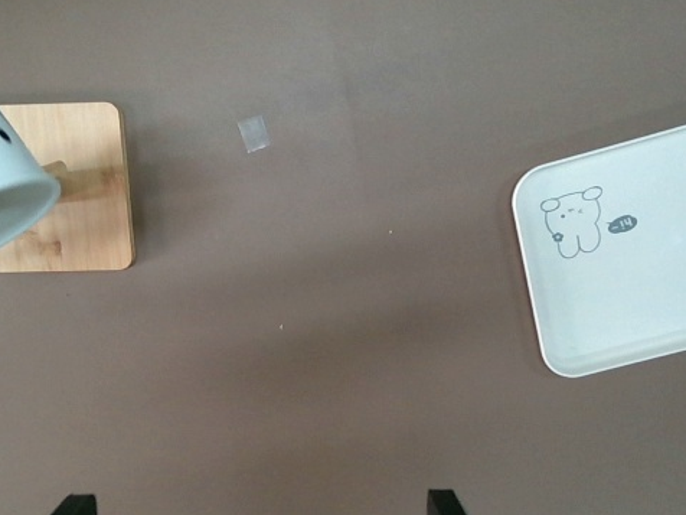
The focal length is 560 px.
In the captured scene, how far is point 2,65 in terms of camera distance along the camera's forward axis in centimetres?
51.1

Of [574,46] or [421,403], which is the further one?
[421,403]

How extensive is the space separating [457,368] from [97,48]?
1.540 ft

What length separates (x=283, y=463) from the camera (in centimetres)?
58.9

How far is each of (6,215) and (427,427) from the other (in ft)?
1.455

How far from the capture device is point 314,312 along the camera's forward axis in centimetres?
56.5

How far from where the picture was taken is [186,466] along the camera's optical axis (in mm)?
585

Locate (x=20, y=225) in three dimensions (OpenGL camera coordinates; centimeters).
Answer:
(-21.5, 2.1, -35.8)

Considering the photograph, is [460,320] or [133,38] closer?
[133,38]

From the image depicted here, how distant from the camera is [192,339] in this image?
563 millimetres

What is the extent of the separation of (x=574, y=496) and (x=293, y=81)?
527mm

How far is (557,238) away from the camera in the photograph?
0.564 meters

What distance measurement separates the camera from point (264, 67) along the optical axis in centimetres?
52.5

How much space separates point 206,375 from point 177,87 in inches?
11.30

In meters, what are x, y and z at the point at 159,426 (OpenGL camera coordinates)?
(-0.197, -0.181, -0.576)

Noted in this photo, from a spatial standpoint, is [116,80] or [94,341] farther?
[94,341]

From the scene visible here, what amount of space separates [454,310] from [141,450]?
0.365 metres

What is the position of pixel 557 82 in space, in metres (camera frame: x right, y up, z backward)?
(0.197, 0.161, -0.542)

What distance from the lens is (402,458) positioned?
1.951ft

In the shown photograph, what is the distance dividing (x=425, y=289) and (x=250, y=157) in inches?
8.49

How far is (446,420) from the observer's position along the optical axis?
0.590m
